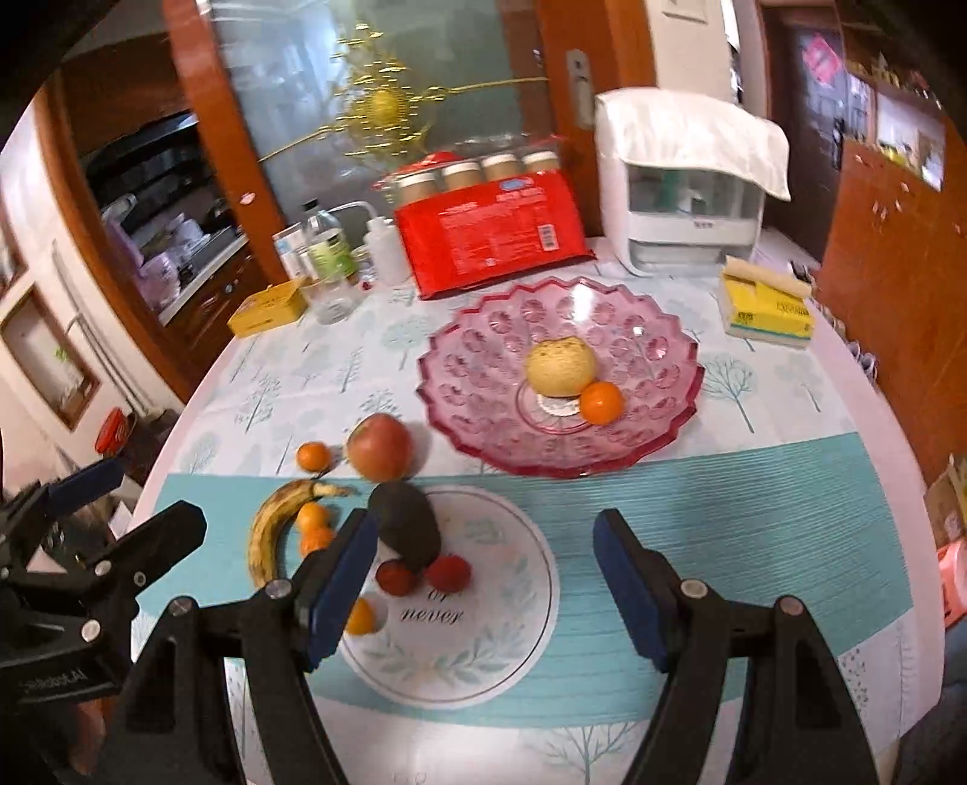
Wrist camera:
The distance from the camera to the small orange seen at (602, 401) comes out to 33 cm.
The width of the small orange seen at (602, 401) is 4 cm.
